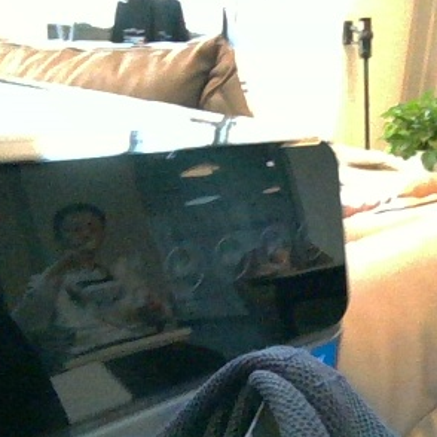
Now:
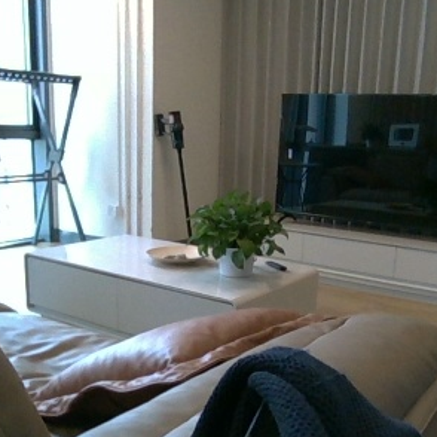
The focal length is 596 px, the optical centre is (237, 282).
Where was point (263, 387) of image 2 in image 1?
on the gripper
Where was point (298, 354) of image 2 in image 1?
on the gripper
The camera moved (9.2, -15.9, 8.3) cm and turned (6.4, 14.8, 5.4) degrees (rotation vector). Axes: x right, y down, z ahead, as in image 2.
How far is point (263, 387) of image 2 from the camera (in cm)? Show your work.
In image 1: it moves with the camera, so can't triangulate
Depth ≈ 8.9 cm
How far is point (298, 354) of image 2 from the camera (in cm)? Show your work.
In image 1: it moves with the camera, so can't triangulate
Depth ≈ 9.8 cm
